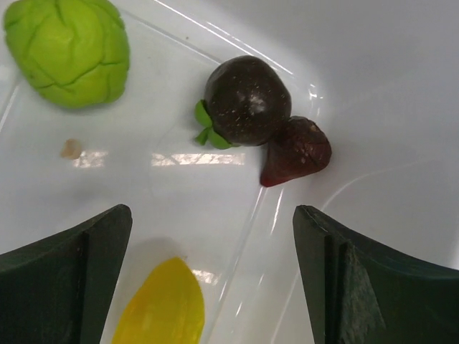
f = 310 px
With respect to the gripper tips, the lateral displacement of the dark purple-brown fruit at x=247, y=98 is 0.9 in to the right.
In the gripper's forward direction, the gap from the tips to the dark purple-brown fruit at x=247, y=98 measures 3.3 in.
